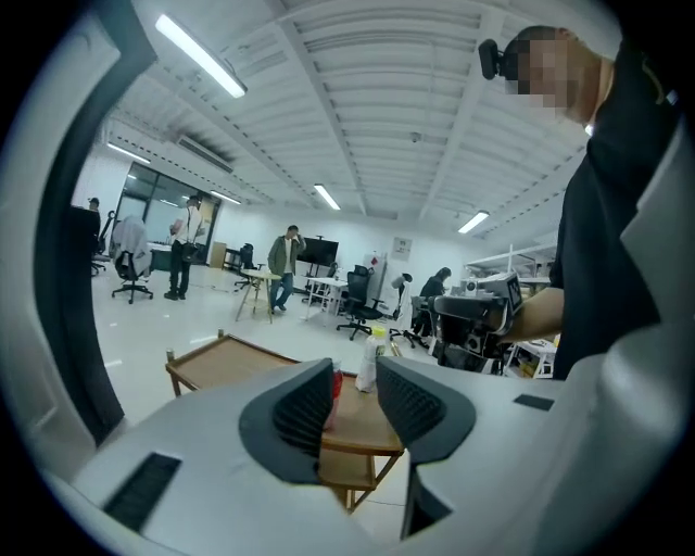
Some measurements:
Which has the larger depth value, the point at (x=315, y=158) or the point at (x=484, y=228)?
point at (x=484, y=228)
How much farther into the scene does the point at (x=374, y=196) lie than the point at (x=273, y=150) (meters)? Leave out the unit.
1.23
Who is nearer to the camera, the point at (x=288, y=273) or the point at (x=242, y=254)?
point at (x=288, y=273)
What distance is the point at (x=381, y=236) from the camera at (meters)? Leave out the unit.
4.41
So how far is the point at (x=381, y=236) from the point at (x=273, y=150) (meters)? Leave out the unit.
3.28
